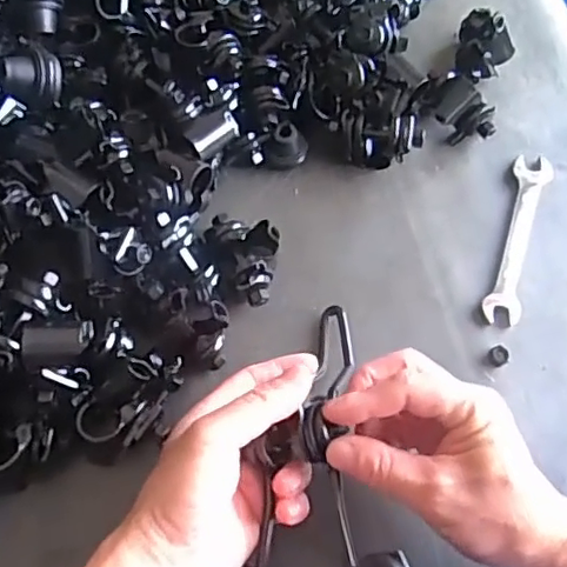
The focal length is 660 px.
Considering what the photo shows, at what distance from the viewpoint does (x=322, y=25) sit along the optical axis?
1.667 feet

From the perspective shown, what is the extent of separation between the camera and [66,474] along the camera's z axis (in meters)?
0.420

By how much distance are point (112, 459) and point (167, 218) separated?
0.510 feet

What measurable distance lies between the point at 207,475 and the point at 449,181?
298 millimetres

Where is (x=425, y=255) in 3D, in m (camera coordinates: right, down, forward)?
(0.104, -0.021, 0.481)

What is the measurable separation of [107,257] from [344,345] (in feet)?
0.534

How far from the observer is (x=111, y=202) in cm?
45.1

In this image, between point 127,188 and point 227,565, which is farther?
point 127,188

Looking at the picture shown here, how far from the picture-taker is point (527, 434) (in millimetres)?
436

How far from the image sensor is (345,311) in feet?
1.487

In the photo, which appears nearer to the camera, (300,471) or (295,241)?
(300,471)

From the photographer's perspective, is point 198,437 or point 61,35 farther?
point 61,35

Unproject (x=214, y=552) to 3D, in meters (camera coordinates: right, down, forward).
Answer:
(-0.034, 0.135, 0.344)

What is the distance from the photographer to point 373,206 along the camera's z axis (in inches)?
19.48

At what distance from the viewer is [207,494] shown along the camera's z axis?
13.03 inches

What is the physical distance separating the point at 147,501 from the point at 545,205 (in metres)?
0.353

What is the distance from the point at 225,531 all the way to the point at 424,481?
0.104 meters

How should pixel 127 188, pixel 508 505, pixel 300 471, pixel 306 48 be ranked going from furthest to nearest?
pixel 306 48 > pixel 127 188 > pixel 300 471 > pixel 508 505

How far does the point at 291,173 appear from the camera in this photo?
505 mm

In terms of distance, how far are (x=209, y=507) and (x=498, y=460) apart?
0.144 metres

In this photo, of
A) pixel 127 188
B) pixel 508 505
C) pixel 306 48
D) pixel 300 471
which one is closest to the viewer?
pixel 508 505

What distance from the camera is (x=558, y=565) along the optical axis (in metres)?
0.321

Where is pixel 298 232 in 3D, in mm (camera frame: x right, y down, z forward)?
(11, -38, 487)
